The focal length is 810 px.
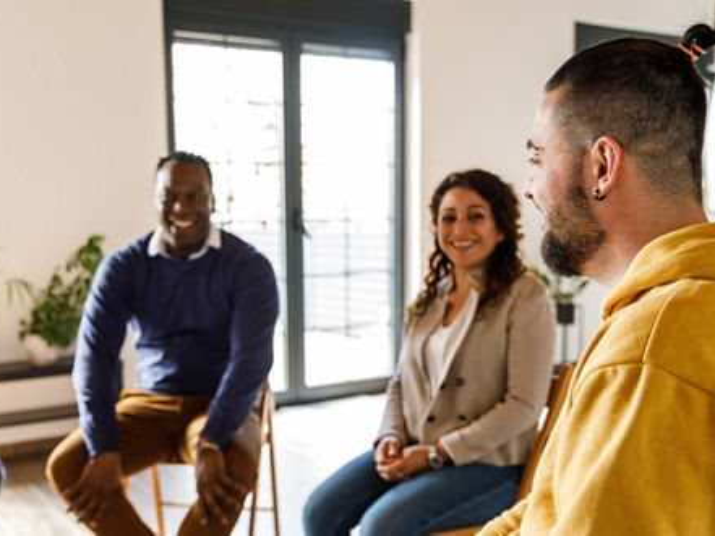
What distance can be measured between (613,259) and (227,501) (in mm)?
1436

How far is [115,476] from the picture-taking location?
2.22 m

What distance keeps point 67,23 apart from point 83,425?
2.21m

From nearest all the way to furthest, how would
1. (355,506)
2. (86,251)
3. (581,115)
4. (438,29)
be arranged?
(581,115)
(355,506)
(86,251)
(438,29)

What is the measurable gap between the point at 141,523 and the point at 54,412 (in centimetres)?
175

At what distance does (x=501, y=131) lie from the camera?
491 centimetres

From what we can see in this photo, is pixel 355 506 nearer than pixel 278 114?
Yes

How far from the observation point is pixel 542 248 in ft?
3.85

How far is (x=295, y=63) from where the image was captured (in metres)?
4.38

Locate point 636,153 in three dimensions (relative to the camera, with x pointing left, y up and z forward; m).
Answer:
(-0.36, 0.15, 1.01)

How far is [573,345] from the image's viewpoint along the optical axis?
17.4ft

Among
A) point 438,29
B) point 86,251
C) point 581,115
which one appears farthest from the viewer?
point 438,29

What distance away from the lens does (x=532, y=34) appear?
4.90 m

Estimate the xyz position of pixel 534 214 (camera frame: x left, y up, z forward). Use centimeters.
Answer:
(-115, 35, 513)

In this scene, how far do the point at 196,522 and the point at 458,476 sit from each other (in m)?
0.72

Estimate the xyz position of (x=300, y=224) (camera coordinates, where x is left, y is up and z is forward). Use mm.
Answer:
(303, 242, 4519)

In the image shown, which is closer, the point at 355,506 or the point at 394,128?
the point at 355,506

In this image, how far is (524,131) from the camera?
16.4ft

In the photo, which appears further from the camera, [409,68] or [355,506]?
[409,68]

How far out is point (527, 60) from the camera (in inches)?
194

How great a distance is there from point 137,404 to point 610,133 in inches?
73.8

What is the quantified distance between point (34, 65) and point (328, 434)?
2179 millimetres

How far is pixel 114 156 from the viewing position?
396cm
